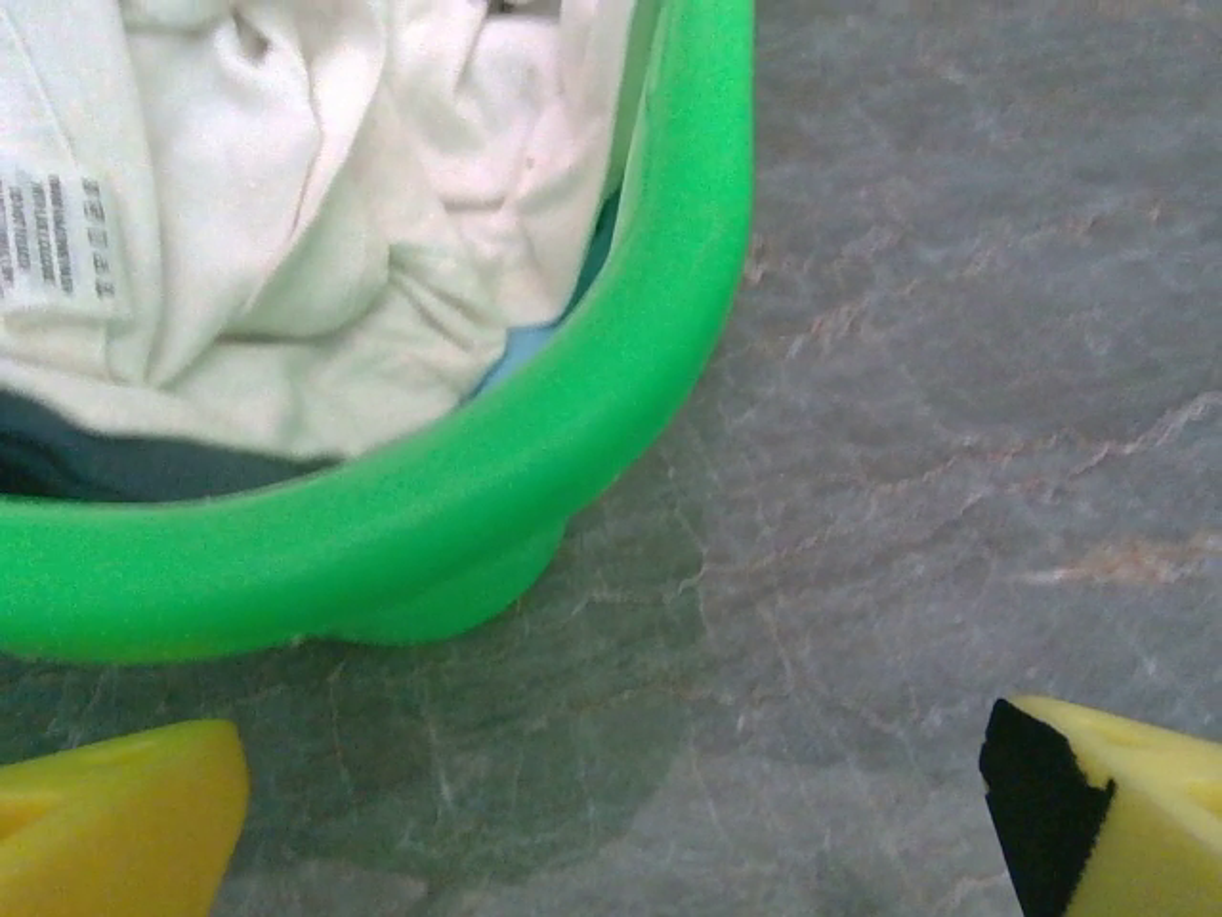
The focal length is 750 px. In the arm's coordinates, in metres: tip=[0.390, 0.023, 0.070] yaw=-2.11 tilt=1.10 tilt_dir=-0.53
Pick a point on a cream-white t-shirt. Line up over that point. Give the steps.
Cream-white t-shirt: pixel (327, 213)
Spot straight below the gripper: (622, 832)
Offset right in the image ~ -0.064 m
Offset up in the image ~ 0.117 m
Image right, in the arm's axes = (cos(yaw), sin(yaw)) = (cos(-2.11), sin(-2.11)) = (-0.513, -0.858)
Image up, in the arm's axes = (-sin(yaw), cos(yaw)) = (0.858, -0.513)
Move = offset right * image right + offset up * image up = -0.064 * (-0.513, -0.858) + 0.117 * (0.858, -0.513) = (0.133, -0.005) m
Target = tip + move = (0.390, 0.023) + (0.133, -0.005) = (0.523, 0.018) m
Distance to move = sqrt(0.133**2 + (-0.005)**2) = 0.133 m
Lined up already (within 0.02 m)? 0.133 >= 0.02, so no
